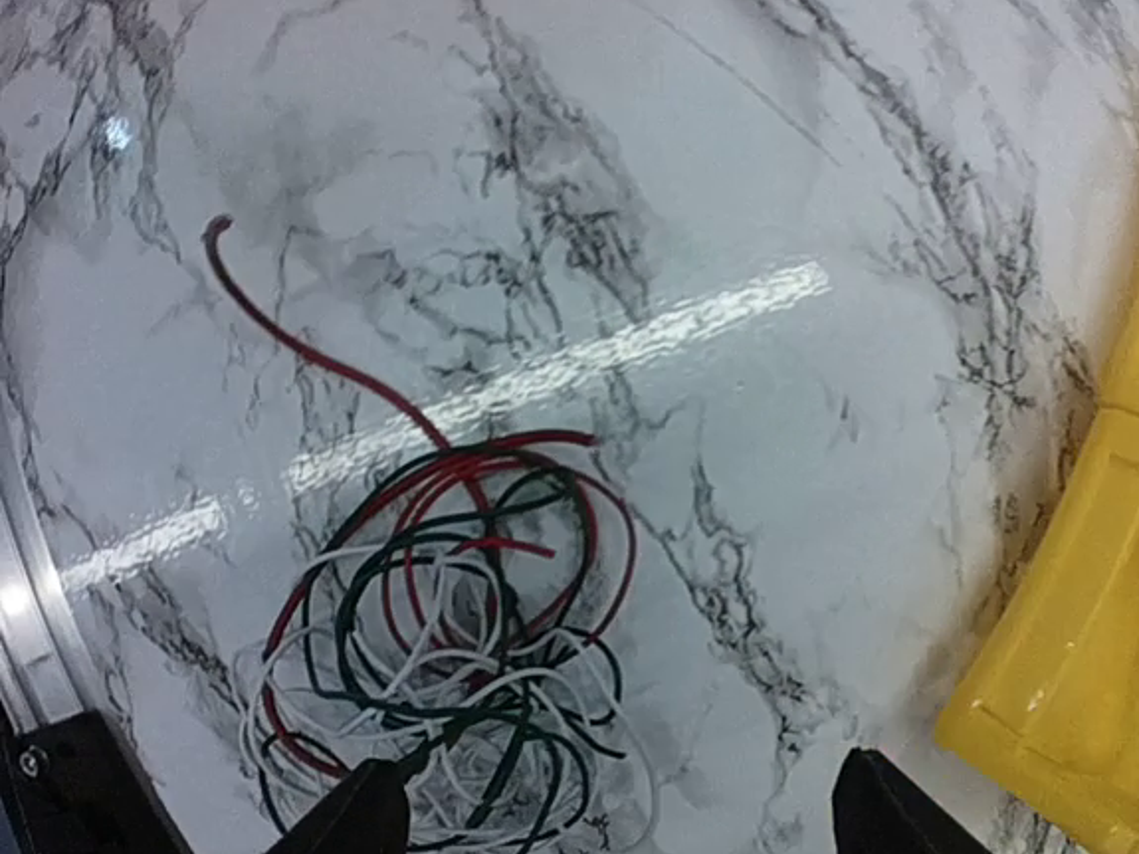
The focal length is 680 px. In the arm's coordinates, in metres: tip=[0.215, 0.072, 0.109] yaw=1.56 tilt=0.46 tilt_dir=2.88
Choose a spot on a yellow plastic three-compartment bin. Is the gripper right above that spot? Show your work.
Yellow plastic three-compartment bin: at (1112, 700)
Where the gripper would land: (578, 627)
Error right in the image ≈ 0.212 m
Error up in the image ≈ -0.053 m
Image right, in the arm's axes = (cos(yaw), sin(yaw)) = (cos(1.56), sin(1.56)) = (0.011, 1.000)
Image up, in the arm's axes = (-sin(yaw), cos(yaw)) = (-1.000, 0.011)
Move = error right × image right + error up × image up = 0.212 × (0.011, 1.000) + (-0.053) × (-1.000, 0.011) = (0.055, 0.211) m
Target = tip + move = (0.215, 0.072) + (0.055, 0.211) = (0.270, 0.283) m
Distance to move = √(0.055² + 0.211²) = 0.218 m
Lined up (within 0.02 m)? 0.218 ≥ 0.02, so no
